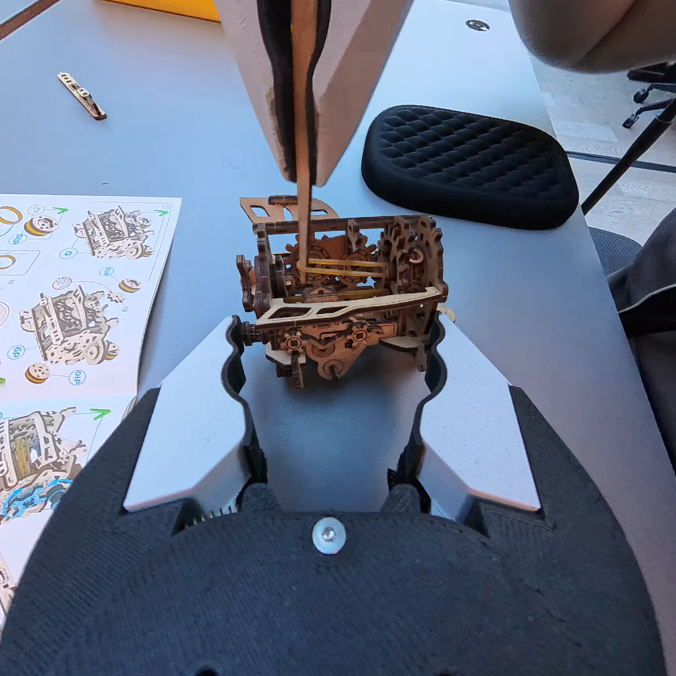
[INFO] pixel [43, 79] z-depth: 26.7 centimeters
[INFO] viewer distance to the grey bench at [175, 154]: 23.8 centimeters
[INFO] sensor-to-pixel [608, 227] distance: 135.5 centimeters
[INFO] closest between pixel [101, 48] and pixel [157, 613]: pixel [157, 613]
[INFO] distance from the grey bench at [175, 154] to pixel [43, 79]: 17.0 centimeters
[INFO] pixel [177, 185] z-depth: 22.2 centimeters
